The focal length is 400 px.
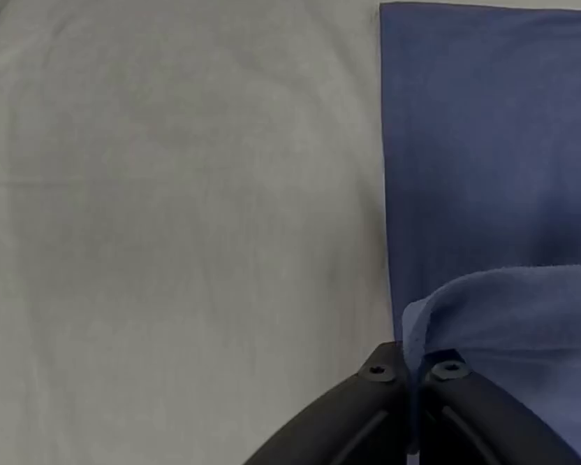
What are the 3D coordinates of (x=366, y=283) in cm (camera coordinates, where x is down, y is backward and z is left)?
(2.9, -22.0, -4.2)

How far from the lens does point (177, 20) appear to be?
0.368 m

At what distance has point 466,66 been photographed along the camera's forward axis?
26.1cm

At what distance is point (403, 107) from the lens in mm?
257

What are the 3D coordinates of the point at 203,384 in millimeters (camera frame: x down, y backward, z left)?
(87, -222, 53)

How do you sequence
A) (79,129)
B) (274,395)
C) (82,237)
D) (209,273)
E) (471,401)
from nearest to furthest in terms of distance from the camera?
1. (471,401)
2. (274,395)
3. (209,273)
4. (82,237)
5. (79,129)

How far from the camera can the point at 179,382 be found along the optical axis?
0.226 metres

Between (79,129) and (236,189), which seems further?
(79,129)

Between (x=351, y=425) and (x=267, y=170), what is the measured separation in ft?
0.676

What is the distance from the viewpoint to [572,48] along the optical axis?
246 millimetres

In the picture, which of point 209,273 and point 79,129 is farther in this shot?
point 79,129

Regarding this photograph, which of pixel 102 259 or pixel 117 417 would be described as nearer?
pixel 117 417

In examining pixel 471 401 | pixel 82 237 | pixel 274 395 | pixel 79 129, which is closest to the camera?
pixel 471 401

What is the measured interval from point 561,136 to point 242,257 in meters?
0.227

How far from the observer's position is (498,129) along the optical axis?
23.5cm

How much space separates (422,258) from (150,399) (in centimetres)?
18.4

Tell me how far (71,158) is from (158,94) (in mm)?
95

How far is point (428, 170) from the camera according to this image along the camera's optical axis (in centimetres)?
23.5

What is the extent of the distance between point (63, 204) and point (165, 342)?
0.153m

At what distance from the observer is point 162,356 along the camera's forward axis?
23.5 cm

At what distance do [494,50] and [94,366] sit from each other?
1.225 feet

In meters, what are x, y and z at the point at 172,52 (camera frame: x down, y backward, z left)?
(-0.161, -0.344, 0.119)

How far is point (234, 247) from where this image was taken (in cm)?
24.9
